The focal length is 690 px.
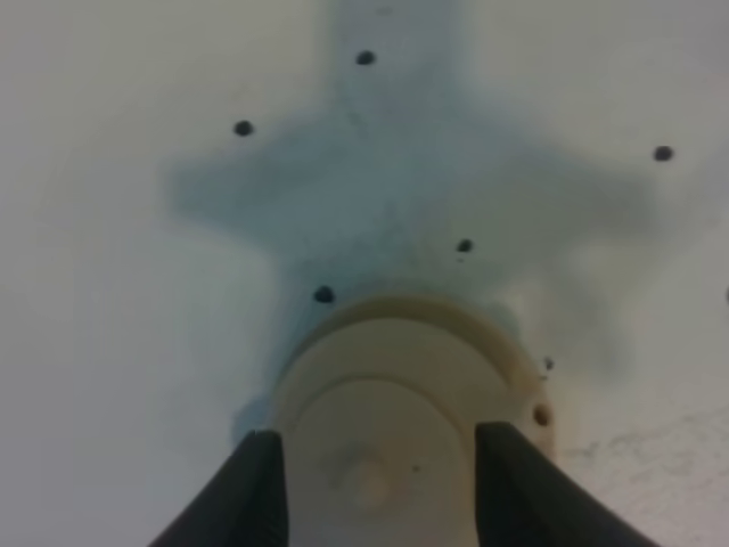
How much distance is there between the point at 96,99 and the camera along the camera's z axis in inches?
9.76

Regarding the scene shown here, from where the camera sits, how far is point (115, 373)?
239mm

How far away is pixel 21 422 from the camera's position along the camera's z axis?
24.6 centimetres

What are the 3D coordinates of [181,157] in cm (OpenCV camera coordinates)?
(-6.2, -3.8, 23.9)

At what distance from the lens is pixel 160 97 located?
24.2 cm

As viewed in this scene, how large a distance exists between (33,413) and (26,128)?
0.102 metres

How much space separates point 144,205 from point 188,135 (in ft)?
0.095

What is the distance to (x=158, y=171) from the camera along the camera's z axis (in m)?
0.241

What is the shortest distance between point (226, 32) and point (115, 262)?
0.288 ft

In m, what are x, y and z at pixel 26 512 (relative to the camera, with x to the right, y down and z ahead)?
(-0.117, 0.085, 0.244)

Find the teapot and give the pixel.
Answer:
(388, 434)

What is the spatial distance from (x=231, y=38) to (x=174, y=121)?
3.4 centimetres

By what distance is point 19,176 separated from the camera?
0.253 meters

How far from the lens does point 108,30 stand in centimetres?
24.8

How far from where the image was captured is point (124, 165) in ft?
0.800
